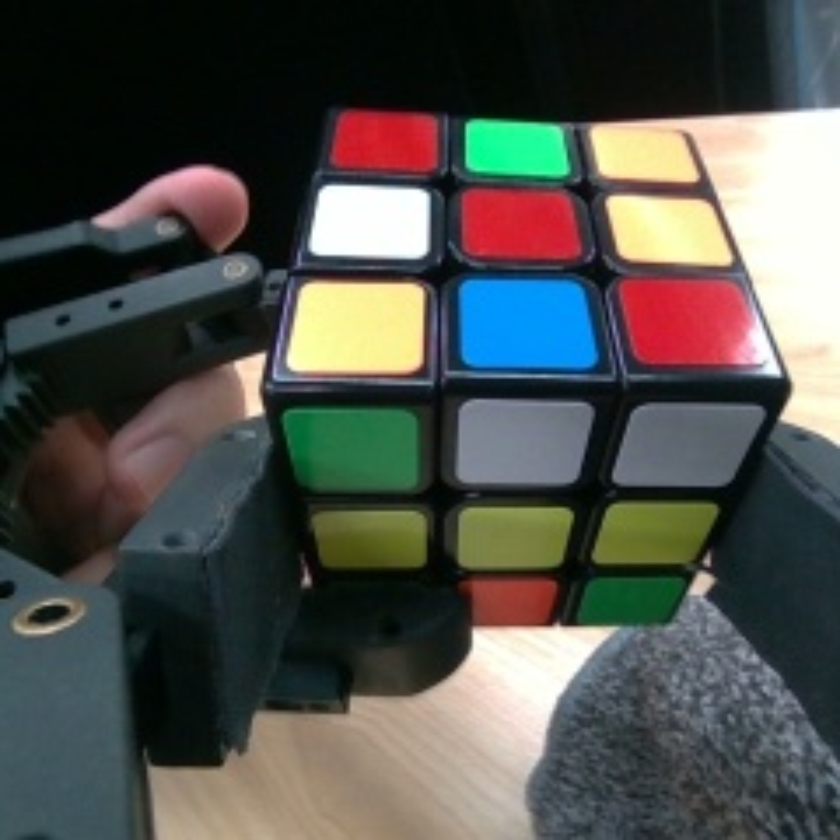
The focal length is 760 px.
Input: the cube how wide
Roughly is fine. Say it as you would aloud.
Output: fifty-three millimetres
